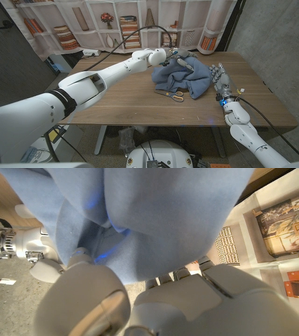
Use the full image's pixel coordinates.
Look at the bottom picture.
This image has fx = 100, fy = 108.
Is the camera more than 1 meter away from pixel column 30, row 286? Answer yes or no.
no

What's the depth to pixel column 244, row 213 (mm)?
About 318 millimeters.

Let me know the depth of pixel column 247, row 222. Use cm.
Maybe 31.3 centimeters.

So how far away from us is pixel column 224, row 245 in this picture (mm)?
That's 391 millimeters.

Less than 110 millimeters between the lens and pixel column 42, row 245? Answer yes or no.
no

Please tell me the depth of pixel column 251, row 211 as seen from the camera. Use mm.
Roughly 302 millimeters from the viewpoint.

